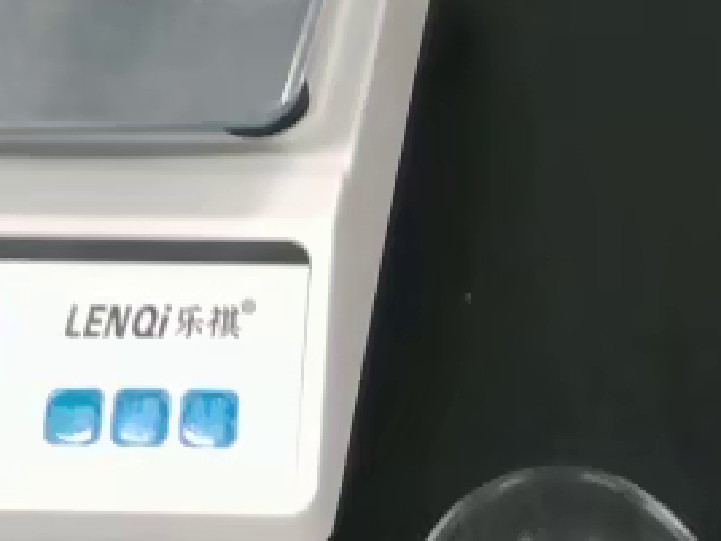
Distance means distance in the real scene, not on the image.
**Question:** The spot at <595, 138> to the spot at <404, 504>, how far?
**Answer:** It's about 138 mm.

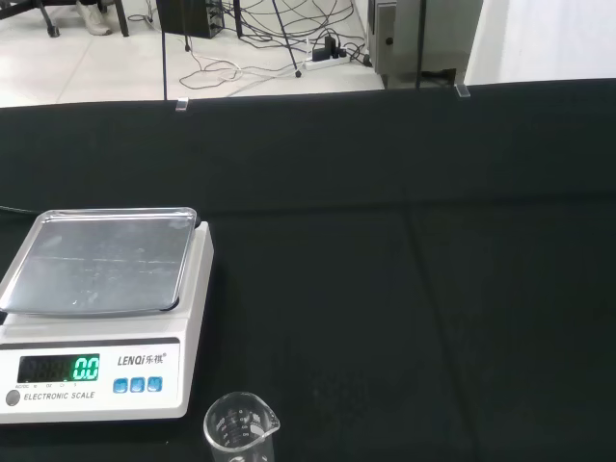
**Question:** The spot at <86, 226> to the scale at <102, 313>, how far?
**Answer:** It's about 136 mm.

